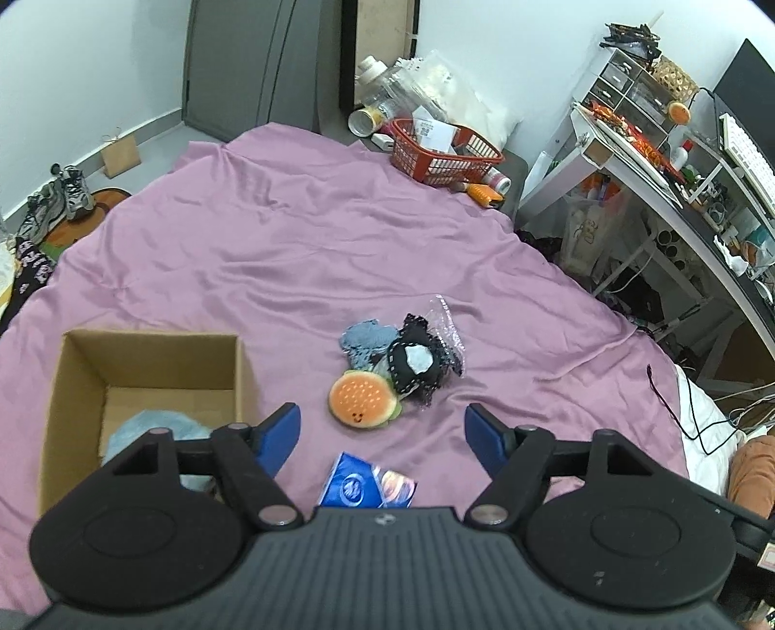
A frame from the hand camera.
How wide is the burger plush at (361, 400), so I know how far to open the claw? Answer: 6.4 centimeters
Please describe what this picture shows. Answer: A black gripper with blue-tipped fingers faces a purple-sheeted bed holding an open cardboard box, a burger-shaped plush, a blue packet and other small items, with a cluttered desk at the right.
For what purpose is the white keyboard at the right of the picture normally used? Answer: Typing on a computer
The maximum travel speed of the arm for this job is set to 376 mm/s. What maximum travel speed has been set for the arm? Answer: The maximum travel speed of the arm is set to 376 mm/s.
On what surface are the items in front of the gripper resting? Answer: The items are resting on a bed covered with a pinkish-purple sheet.
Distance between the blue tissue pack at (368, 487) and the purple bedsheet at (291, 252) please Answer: 27.4 centimeters
